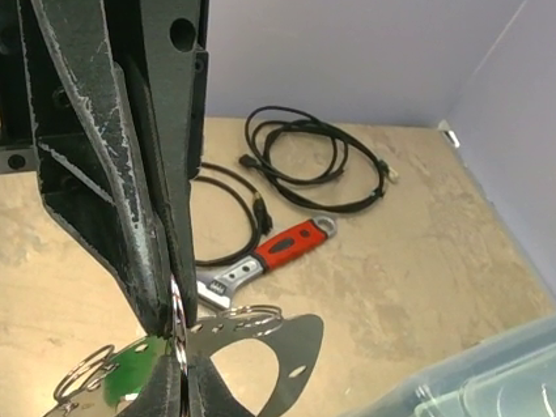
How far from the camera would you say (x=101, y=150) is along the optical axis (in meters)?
0.15

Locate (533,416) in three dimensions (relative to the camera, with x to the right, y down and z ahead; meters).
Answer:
(0.152, 0.126, 0.359)

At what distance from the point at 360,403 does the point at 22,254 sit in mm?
380

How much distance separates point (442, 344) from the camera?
66.4cm

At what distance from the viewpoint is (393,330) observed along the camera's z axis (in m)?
0.66

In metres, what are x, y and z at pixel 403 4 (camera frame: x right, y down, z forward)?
(0.164, -0.273, 0.815)

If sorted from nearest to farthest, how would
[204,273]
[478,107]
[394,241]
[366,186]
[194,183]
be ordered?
[204,273]
[194,183]
[394,241]
[366,186]
[478,107]

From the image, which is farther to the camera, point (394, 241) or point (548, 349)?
point (394, 241)

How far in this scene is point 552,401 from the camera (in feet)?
1.22

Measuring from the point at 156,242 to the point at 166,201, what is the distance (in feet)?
0.04

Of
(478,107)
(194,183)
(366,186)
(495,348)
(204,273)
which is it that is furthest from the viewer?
(478,107)

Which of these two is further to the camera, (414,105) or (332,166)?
(414,105)

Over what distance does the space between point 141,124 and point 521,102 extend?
0.82 metres

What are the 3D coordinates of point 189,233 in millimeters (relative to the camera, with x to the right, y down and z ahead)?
(-24, 7, 153)

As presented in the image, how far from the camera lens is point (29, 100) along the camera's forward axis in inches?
6.85

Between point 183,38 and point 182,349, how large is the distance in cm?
8.9

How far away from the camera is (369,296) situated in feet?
2.22

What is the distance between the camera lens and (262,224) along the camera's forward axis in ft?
2.28

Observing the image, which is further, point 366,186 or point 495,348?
point 366,186

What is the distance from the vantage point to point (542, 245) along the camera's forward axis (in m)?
0.83

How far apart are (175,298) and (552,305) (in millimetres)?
734

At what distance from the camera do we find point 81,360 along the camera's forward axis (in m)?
0.51

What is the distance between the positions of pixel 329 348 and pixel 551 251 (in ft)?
1.26
